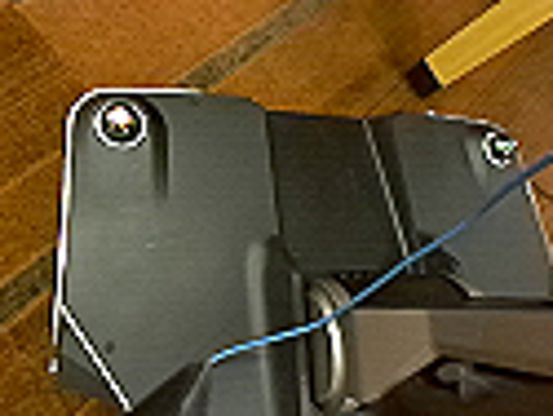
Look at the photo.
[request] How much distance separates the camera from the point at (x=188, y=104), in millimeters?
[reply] 465 millimeters
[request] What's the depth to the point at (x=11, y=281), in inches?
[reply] 25.6 inches
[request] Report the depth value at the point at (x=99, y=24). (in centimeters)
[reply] 76.2 centimeters
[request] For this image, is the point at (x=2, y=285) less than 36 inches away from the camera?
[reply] yep
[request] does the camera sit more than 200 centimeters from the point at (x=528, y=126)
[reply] nope
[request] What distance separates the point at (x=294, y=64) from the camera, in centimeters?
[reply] 90.5 centimeters
